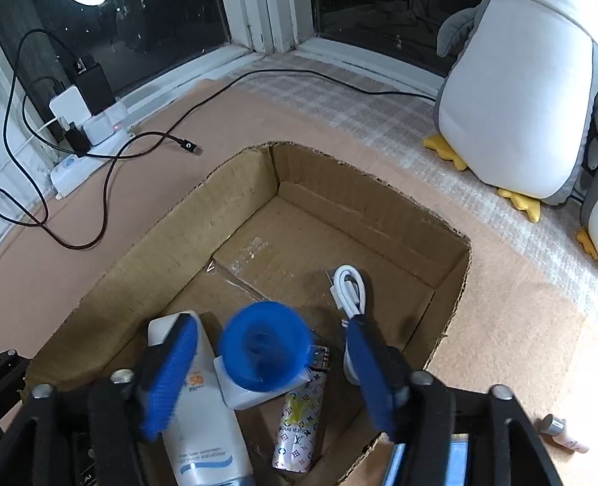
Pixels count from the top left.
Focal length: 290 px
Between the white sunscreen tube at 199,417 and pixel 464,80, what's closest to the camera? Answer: the white sunscreen tube at 199,417
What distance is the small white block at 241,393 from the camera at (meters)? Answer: 0.148 m
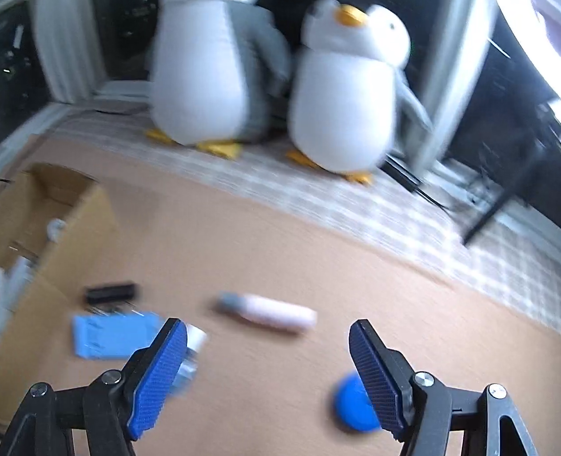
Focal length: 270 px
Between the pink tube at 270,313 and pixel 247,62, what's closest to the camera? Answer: the pink tube at 270,313
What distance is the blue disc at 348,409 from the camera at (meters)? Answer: 0.157 m
